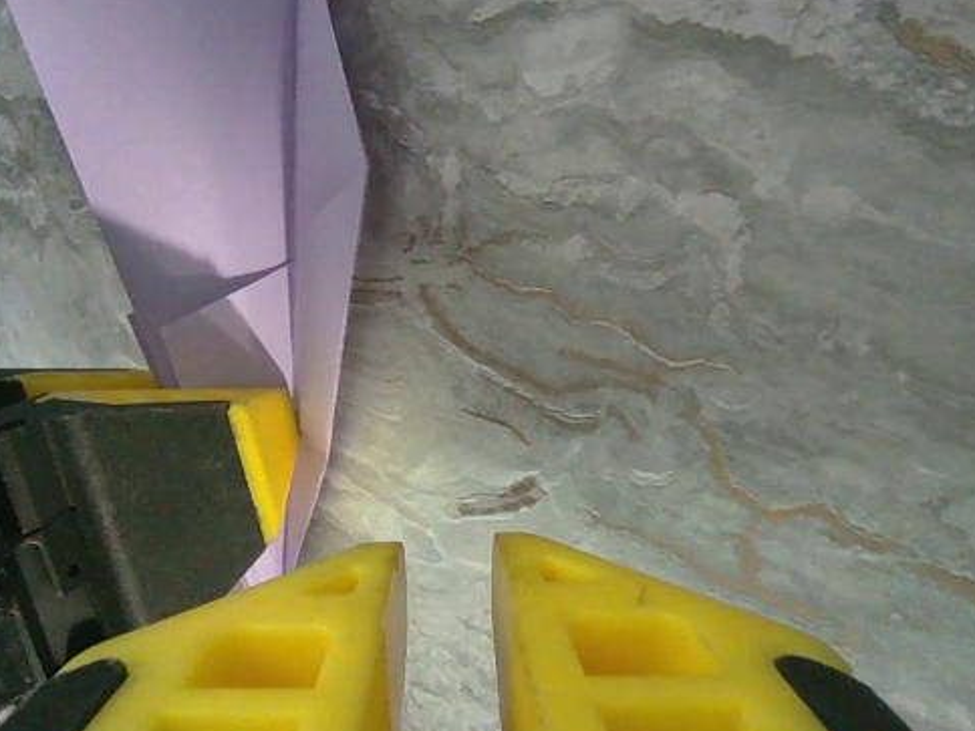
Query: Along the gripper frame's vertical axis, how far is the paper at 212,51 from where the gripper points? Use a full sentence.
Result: The TCP, moving up or down in gripper coordinates to center on the paper at 212,51, needs to go 1.5 inches up.
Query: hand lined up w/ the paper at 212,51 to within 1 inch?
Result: nope
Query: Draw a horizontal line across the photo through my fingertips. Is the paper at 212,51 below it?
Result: Nope.
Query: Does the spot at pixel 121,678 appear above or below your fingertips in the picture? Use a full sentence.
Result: In the picture, the spot at pixel 121,678 is below the fingertips.
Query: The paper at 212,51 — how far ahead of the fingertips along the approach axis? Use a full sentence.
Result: The along-axis distance from the fingertips to the paper at 212,51 works out to 5.9 inches.
